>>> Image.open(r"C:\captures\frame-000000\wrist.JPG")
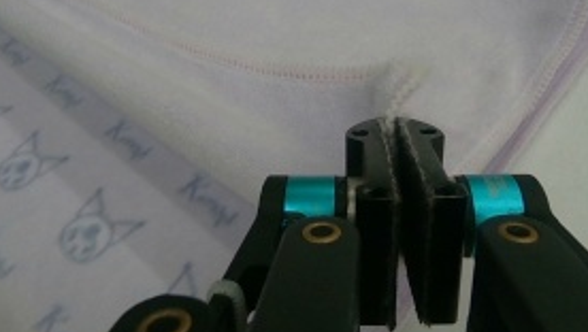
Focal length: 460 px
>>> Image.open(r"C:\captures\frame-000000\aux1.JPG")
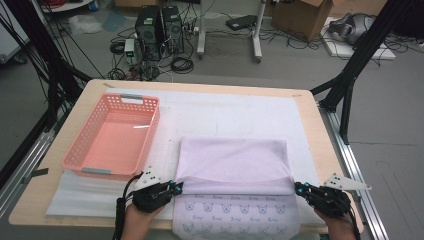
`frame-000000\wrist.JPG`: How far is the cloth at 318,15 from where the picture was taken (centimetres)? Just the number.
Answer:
21
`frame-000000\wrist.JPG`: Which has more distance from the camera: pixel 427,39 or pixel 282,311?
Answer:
pixel 427,39
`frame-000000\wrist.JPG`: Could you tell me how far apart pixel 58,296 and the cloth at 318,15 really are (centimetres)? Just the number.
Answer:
15
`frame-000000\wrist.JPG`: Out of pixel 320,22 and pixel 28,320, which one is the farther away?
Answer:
pixel 320,22
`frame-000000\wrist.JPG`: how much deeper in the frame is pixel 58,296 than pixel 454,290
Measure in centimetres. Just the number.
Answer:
8
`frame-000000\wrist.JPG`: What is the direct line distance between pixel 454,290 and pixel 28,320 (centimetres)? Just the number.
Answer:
14
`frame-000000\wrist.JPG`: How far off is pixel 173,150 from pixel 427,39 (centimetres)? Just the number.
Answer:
11
